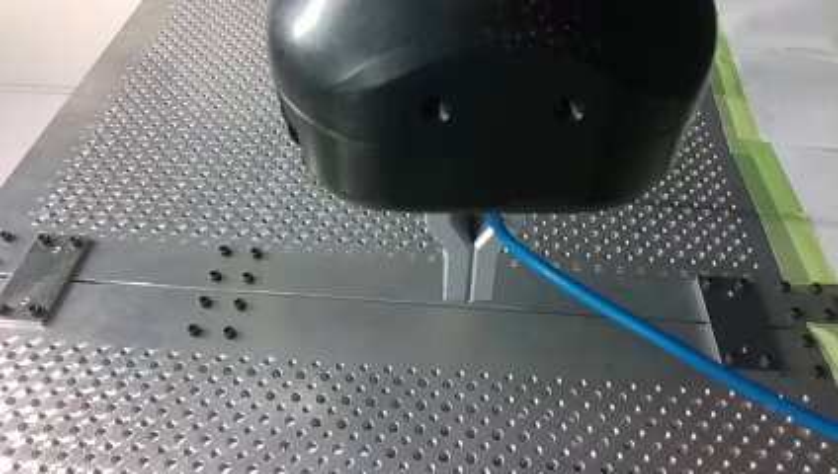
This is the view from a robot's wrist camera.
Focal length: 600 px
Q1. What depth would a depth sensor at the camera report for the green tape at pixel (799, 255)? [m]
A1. ~0.589 m

